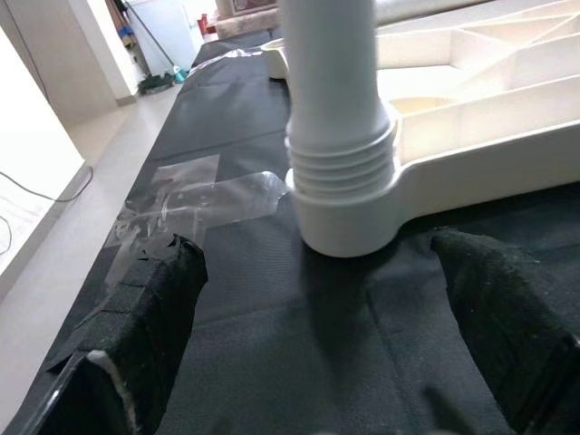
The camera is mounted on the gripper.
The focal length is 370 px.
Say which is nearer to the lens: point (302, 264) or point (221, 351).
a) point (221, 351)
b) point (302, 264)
a
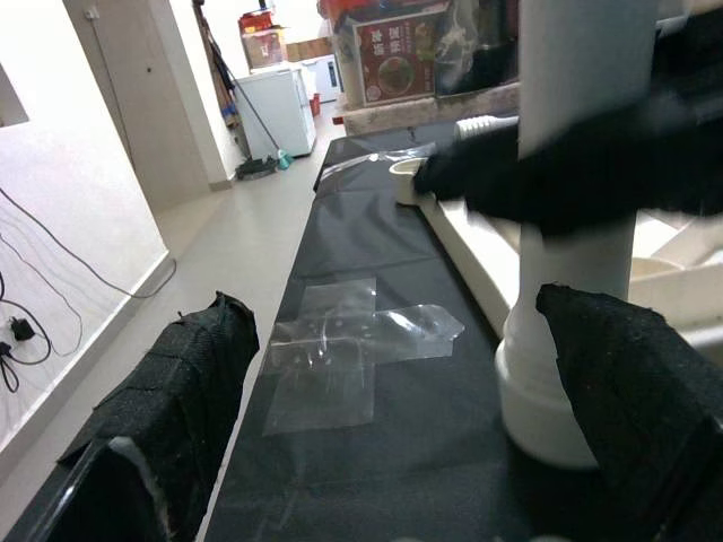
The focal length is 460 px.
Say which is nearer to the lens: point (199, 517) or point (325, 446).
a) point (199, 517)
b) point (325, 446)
a
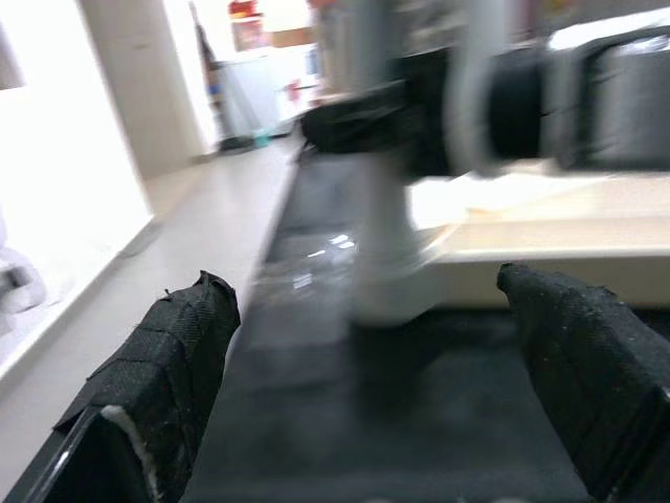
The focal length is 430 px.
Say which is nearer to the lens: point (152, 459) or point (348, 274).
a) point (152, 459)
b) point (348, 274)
a
